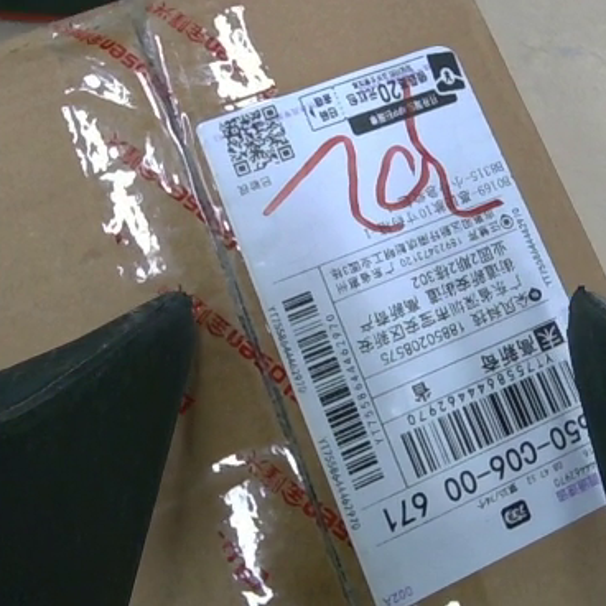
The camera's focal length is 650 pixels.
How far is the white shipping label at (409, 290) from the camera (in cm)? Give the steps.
True span ≈ 12.8 cm
Edges: (329, 81), (510, 552)
Span in pixels = √((510 − 329)² + (552 − 81)²) = 505 px
Depth = focal length × true span / span in pixels = 650 × 12.8 / 505 = 16.5 cm
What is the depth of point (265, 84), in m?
0.175
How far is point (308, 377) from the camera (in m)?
0.159
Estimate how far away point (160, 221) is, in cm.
16.4
